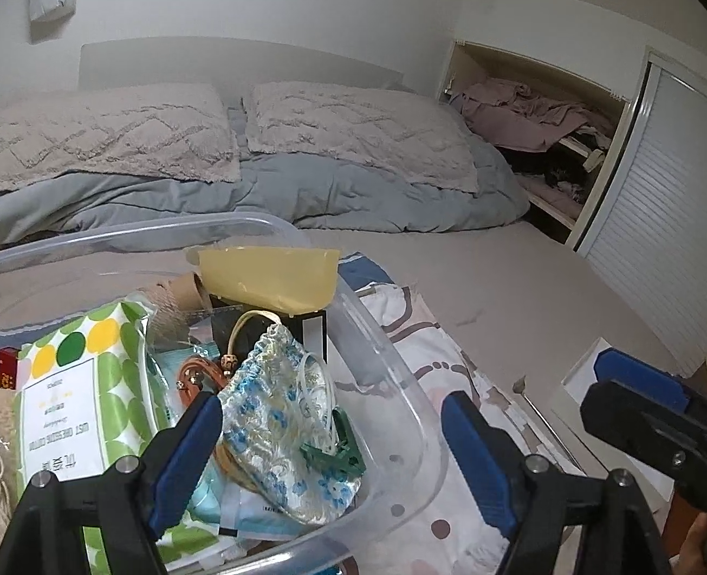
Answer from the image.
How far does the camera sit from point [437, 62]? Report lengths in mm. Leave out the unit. 1194
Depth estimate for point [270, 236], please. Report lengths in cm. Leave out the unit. 27.5
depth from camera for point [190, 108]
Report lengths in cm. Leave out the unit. 55.8
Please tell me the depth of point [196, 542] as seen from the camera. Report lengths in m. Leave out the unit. 0.106
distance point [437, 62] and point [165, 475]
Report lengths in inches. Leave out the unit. 62.8
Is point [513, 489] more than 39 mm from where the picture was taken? Yes
